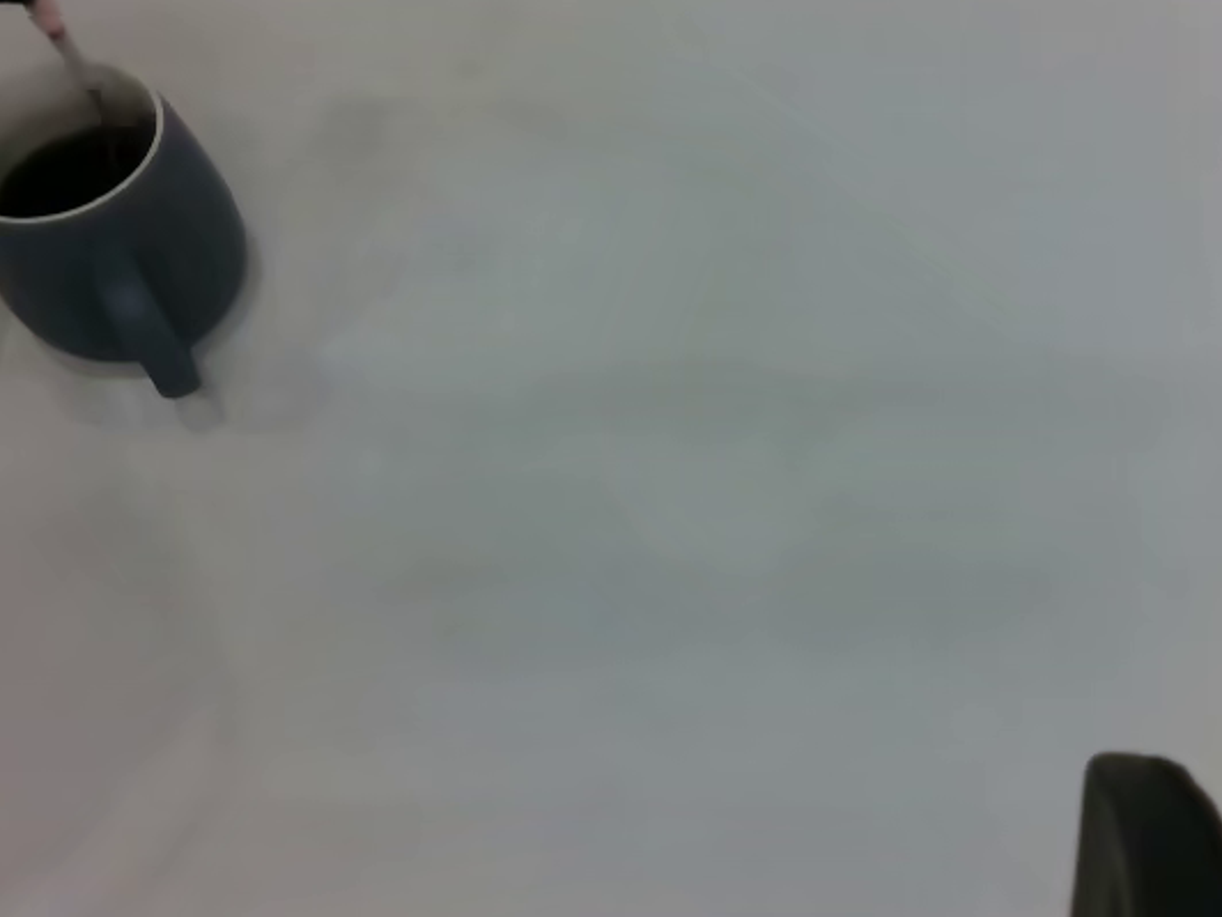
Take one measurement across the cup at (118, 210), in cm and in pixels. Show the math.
Actual size ≈ 10.7 cm
Edges: (118, 72), (118, 361)
Apparent size = 361 − 72 = 289 px
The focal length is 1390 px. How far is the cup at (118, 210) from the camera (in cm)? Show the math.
Depth = focal length × actual size / apparent size = 1390 × 10.7 / 289 = 51.5 cm
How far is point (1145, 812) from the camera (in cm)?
11.1
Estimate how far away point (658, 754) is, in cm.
47.6
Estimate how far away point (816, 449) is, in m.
0.535
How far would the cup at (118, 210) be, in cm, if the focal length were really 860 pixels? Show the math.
Depth = focal length × actual size / apparent size = 860 × 10.7 / 289 = 31.8 cm
